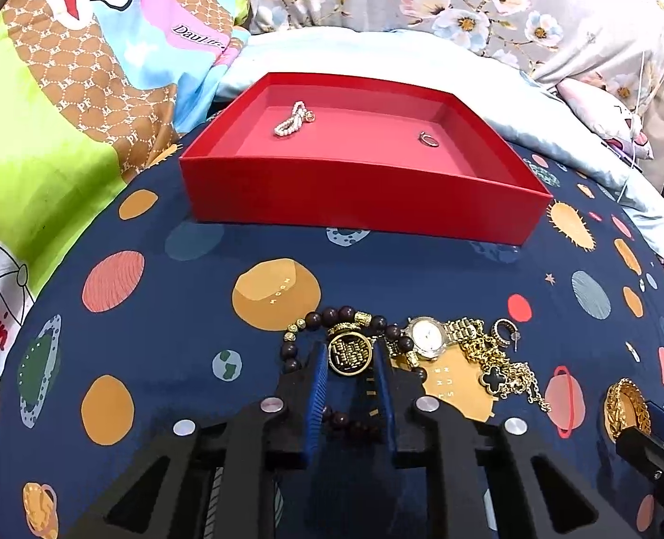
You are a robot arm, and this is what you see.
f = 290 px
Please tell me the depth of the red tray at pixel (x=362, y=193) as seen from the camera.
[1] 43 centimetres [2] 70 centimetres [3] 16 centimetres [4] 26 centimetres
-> 3
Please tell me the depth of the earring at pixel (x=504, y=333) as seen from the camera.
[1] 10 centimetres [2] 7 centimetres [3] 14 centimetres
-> 3
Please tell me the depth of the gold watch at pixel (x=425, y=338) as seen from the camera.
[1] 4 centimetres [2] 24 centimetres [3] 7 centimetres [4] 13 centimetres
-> 4
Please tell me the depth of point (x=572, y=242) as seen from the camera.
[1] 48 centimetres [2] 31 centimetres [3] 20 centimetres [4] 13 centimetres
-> 3
